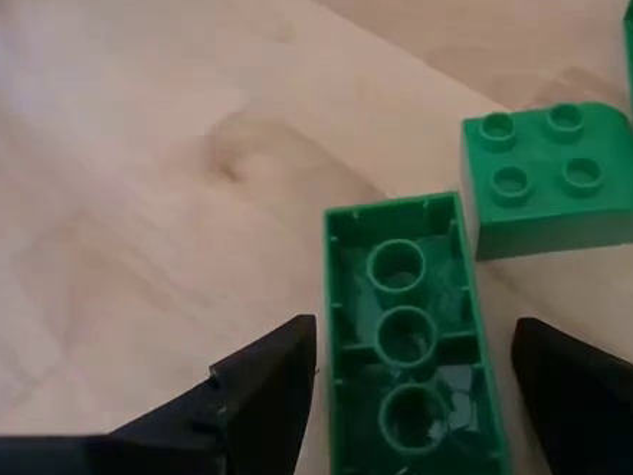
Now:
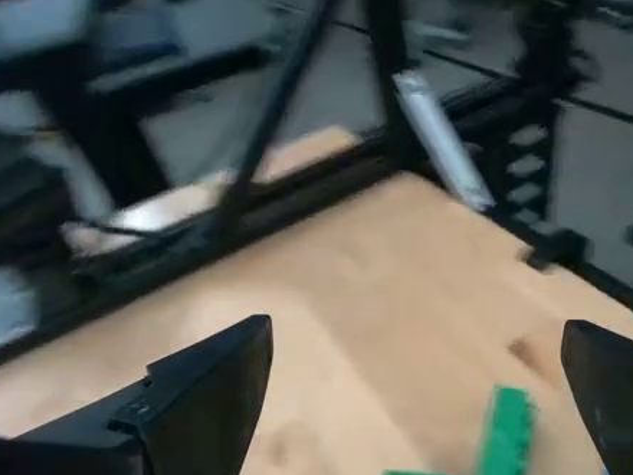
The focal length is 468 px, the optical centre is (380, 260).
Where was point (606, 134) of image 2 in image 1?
out of view
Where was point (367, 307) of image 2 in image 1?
out of view
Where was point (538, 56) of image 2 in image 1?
out of view
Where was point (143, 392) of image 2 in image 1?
on the gripper
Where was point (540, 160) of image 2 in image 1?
out of view
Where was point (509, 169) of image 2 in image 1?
out of view
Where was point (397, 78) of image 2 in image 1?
out of view
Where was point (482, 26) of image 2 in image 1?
out of view
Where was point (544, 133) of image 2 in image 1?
out of view
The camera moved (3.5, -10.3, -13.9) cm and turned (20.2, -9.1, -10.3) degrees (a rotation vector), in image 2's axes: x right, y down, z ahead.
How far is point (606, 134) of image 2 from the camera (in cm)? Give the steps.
In image 1: out of view, so can't triangulate
Estimated depth ≈ 208.5 cm
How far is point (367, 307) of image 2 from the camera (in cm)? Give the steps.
In image 1: out of view, so can't triangulate
Estimated depth ≈ 37.9 cm
